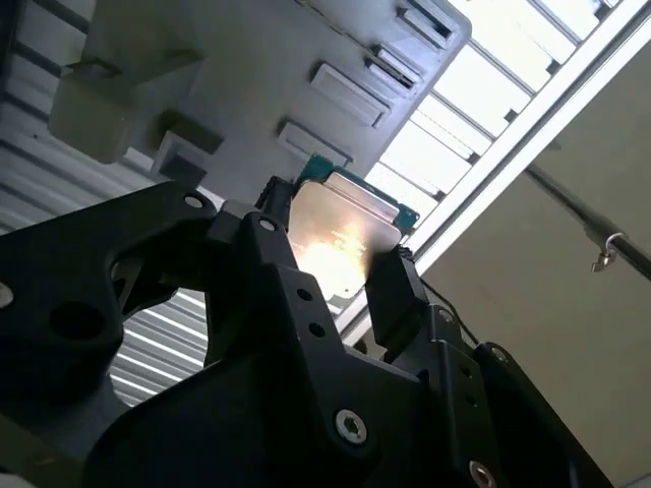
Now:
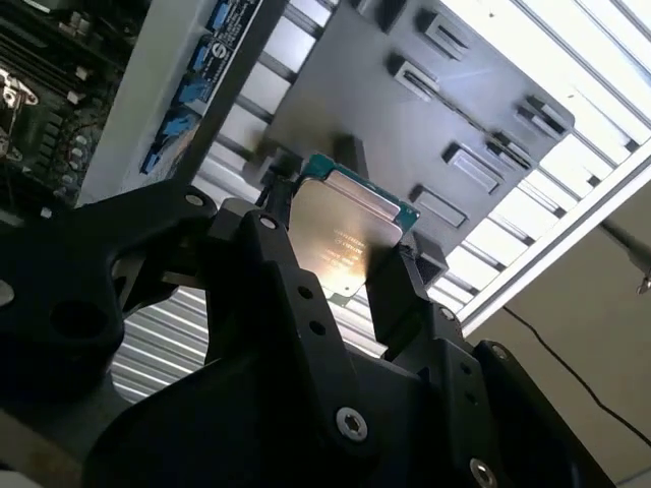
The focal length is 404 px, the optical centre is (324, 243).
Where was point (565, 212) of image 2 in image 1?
[478, 158]
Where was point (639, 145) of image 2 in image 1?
[560, 66]
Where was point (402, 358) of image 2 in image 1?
on the gripper
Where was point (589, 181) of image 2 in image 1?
[506, 117]
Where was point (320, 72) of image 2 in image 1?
out of view
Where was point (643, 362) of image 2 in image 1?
[635, 364]
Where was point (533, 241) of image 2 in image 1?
[444, 195]
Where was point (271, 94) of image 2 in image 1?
out of view
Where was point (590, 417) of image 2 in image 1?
[581, 422]
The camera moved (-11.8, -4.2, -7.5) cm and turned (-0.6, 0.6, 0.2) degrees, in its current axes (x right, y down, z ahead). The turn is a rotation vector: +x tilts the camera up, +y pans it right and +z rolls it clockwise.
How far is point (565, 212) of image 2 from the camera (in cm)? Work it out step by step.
Same point in image 1: (478, 158)
Lens distortion: small
Without the rotation = (478, 158) rotated by (0.6, -0.6, -0.2) degrees = (473, 153)
Disparity in x = 473 - 565 = -92 px
Pixels from centre = 473 - 324 = 149 px
Depth = (focal length * move right - pixels from centre * move ahead) / disparity = (404 * (-11.8) - 149 * (-7.5)) / (-92) = (-4767.2 - (-1117.5)) / (-92) = -3649.7 / (-92) = 39.7 cm
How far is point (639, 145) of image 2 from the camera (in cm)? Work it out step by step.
Same point in image 1: (560, 66)
Lens distortion: small
Without the rotation = (560, 66) rotated by (0.6, -0.6, -0.2) degrees = (555, 61)
Disparity in x = 555 - 639 = -84 px
Pixels from centre = 555 - 324 = 231 px
Depth = (focal length * move right - pixels from centre * move ahead) / disparity = (404 * (-11.8) - 231 * (-7.5)) / (-84) = (-4767.2 - (-1732.5)) / (-84) = -3034.7 / (-84) = 36.1 cm
